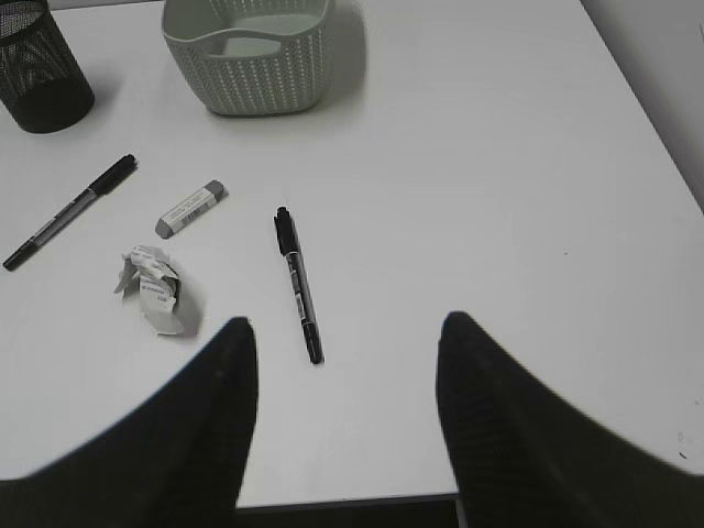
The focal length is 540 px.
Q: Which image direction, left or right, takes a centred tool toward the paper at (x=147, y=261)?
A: Left.
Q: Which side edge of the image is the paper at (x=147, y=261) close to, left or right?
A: Left.
